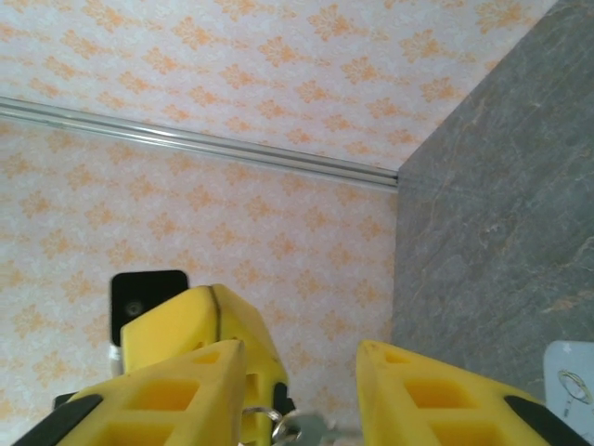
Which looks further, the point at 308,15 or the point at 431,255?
the point at 431,255

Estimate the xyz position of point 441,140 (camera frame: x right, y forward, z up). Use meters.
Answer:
(0.229, 0.588, 0.129)

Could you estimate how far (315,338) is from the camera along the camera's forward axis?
0.708 m

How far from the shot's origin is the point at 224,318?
0.358 ft

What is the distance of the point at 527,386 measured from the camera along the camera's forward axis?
0.330 m

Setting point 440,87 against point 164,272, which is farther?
point 440,87

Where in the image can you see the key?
(299, 428)

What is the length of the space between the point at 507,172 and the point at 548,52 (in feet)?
0.419

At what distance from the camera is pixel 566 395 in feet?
0.681

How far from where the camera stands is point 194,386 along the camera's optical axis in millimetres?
69

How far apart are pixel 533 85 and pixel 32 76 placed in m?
0.798

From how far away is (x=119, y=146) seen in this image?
76.4cm

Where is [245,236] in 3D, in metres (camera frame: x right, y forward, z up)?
(-0.114, 0.747, -0.034)

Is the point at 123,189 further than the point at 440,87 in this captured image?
Yes

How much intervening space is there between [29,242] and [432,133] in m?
0.775

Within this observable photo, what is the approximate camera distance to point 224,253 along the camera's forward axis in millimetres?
731

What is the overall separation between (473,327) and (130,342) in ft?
1.346

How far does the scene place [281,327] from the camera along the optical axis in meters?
0.705
